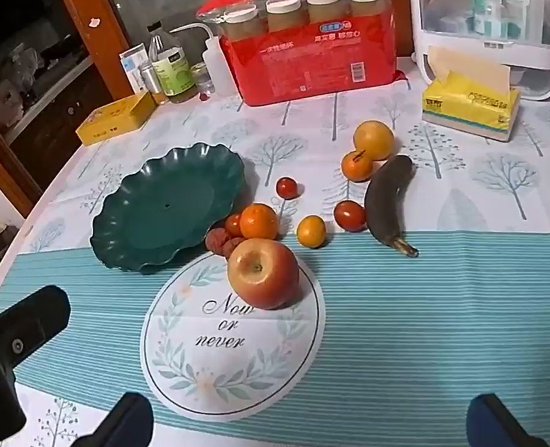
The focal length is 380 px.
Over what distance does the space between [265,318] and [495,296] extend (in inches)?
8.99

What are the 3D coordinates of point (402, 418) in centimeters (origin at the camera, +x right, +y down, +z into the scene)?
(10.2, 15.5, 25.9)

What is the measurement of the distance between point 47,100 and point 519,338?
1901mm

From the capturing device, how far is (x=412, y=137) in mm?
506

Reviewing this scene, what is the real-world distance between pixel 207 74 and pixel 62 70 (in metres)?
1.387

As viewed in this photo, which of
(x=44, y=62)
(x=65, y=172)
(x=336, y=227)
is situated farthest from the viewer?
(x=44, y=62)

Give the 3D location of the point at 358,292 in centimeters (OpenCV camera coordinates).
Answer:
(8.2, 6.6, 35.4)

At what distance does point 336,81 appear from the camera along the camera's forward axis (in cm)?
62.9

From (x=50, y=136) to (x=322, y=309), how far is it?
1664mm

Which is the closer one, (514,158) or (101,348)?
(101,348)

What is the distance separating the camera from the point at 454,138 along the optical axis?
1.585 feet

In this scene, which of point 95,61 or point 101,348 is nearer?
point 101,348

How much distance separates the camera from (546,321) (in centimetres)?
27.3

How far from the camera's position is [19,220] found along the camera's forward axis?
4.534 feet

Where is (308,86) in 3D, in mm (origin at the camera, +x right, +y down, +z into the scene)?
(55, -248, 638)

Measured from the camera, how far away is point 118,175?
658mm

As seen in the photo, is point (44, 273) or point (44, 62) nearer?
point (44, 273)

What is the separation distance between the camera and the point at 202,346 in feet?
1.178

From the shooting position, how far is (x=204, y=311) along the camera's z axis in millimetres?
388

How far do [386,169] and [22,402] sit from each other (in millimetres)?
551

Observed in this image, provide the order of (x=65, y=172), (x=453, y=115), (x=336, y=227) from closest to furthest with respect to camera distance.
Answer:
1. (x=336, y=227)
2. (x=453, y=115)
3. (x=65, y=172)

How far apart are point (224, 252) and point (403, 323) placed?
204 mm

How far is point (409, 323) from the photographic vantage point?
0.316 m
